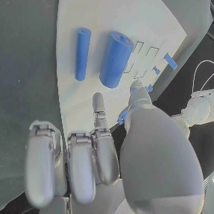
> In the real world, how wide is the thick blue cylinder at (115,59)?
3.0 cm
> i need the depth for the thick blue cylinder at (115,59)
11.2 cm
